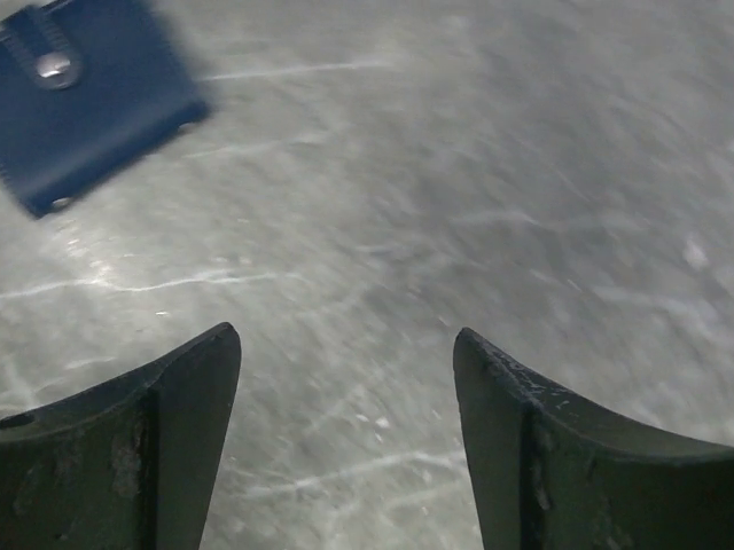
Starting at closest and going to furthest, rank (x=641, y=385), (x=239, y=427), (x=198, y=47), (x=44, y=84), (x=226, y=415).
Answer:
(x=226, y=415)
(x=44, y=84)
(x=198, y=47)
(x=239, y=427)
(x=641, y=385)

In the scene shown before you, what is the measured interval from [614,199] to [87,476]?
30.6 cm

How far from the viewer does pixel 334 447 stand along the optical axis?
11.66 inches

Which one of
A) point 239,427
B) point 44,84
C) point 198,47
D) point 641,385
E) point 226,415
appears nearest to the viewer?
point 226,415

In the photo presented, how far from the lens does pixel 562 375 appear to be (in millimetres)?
311

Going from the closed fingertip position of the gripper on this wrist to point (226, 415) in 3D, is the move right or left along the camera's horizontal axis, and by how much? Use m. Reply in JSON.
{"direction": "left", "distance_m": 0.032}

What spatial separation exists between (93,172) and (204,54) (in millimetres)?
82

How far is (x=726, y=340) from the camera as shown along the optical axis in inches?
12.76

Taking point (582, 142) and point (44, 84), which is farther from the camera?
point (582, 142)

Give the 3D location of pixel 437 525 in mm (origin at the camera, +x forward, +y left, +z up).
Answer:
(314, -45, -160)

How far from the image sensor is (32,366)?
0.870ft

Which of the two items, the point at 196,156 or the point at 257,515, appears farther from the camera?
the point at 257,515

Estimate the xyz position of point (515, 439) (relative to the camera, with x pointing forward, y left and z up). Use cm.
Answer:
(8.9, -2.7, -3.0)

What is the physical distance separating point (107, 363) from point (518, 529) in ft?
0.820

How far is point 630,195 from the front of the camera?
29.9cm

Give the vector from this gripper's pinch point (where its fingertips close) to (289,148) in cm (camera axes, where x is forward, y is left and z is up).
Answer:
(11.9, 3.5, 8.7)

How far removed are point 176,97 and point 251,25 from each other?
5.6cm

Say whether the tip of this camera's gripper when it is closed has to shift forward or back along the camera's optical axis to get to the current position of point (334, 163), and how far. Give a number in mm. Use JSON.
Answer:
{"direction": "forward", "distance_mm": 123}

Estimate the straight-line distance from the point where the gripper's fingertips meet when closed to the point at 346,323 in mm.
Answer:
137

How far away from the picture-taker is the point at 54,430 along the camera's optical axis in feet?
0.239

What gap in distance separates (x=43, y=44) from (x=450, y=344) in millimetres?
259

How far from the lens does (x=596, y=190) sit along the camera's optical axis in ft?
0.971

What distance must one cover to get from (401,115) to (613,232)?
0.147 metres

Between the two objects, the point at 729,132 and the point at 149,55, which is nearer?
the point at 149,55

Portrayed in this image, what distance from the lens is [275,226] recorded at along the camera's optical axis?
273 millimetres

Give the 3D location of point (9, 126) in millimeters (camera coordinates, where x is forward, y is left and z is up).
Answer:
(231, 169, 70)

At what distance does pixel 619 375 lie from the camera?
317 mm
